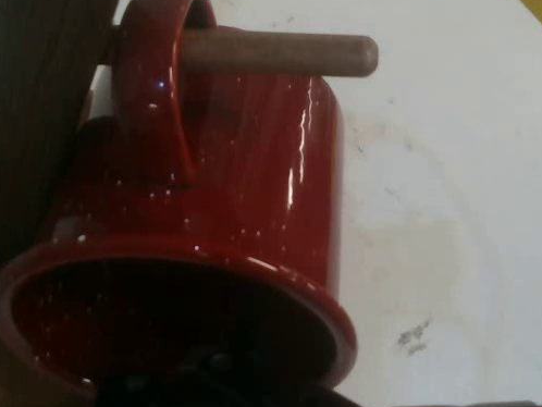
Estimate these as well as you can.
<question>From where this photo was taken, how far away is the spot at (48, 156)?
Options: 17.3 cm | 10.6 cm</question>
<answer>17.3 cm</answer>
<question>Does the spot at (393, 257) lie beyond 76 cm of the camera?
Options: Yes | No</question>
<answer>No</answer>
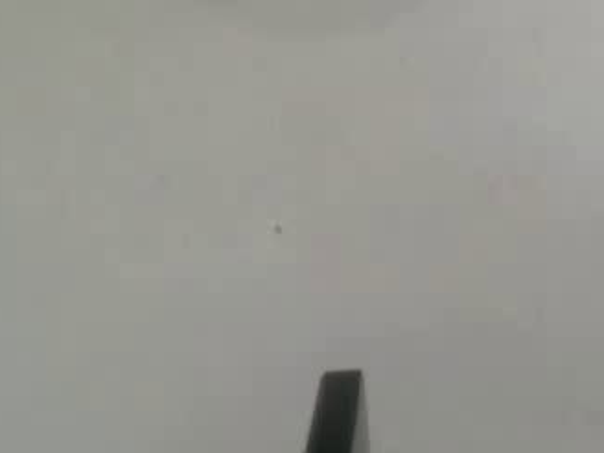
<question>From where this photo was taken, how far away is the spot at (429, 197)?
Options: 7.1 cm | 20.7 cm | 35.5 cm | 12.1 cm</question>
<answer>35.5 cm</answer>
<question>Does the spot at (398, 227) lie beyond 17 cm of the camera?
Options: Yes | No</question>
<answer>Yes</answer>
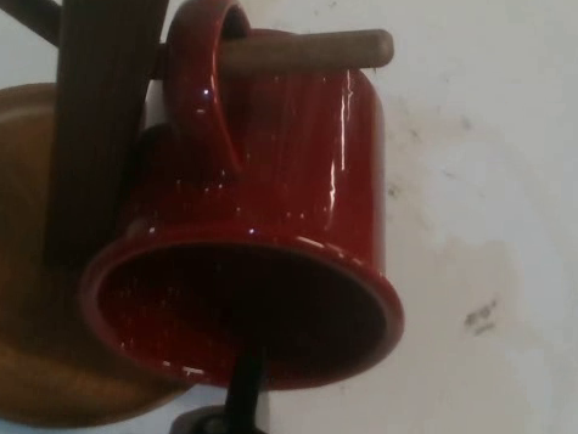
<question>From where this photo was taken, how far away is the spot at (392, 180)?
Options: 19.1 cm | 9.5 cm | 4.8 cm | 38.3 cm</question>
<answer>38.3 cm</answer>
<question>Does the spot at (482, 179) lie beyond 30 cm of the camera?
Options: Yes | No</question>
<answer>Yes</answer>
